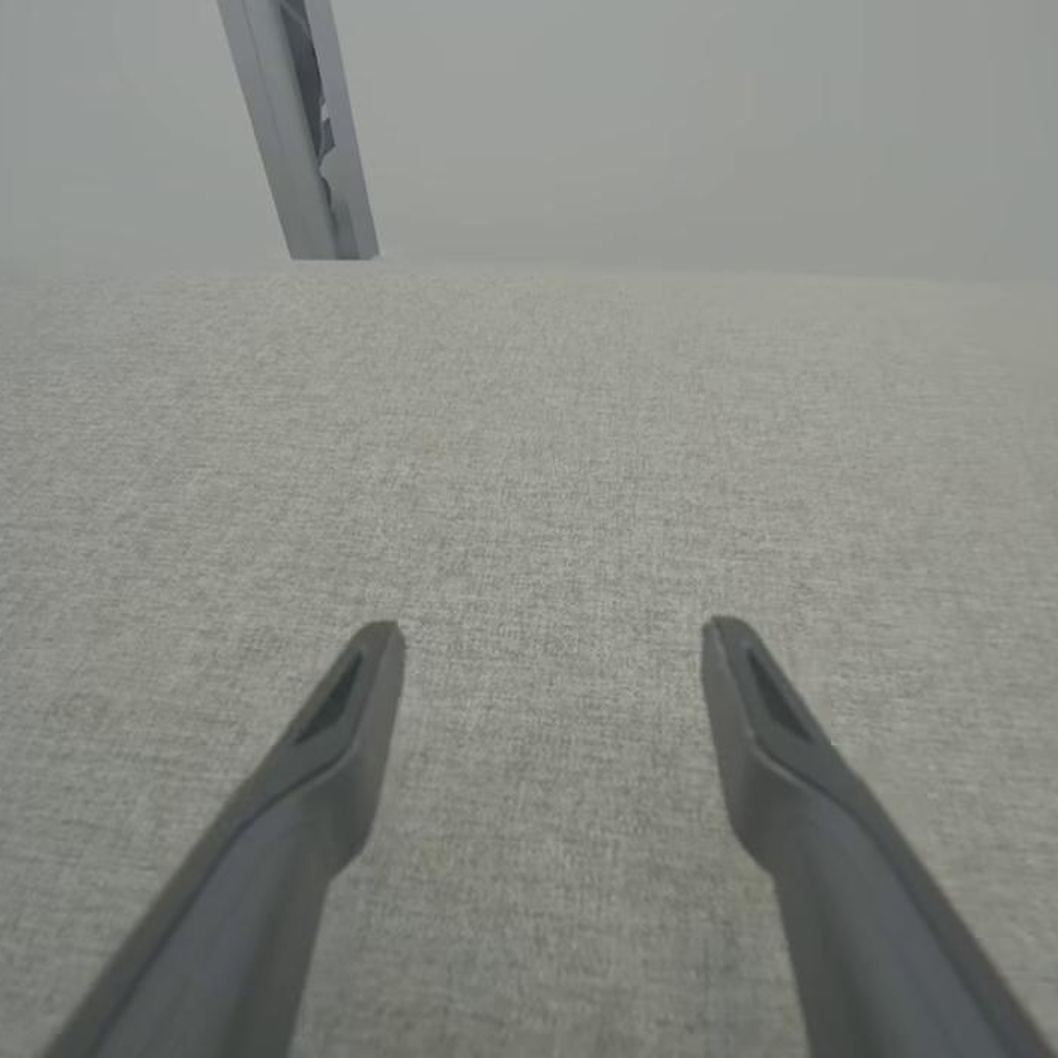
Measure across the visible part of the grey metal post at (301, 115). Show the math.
Physical span ≈ 7.2 cm
Edge pixels: (253, 125), (348, 106)
Span in the image = √((348 − 253)² + (125 − 106)²) = 97 px
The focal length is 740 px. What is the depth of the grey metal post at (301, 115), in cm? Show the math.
Distance from the camera = focal length × physical span / span in the image = 740 × 7.2 / 97 = 54.9 cm
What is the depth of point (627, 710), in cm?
13.1
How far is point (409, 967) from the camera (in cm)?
10.3
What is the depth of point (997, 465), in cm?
18.1
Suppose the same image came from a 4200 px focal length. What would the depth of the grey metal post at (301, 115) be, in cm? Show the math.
Distance from the camera = focal length × physical span / span in the image = 4200 × 7.2 / 97 = 311.8 cm
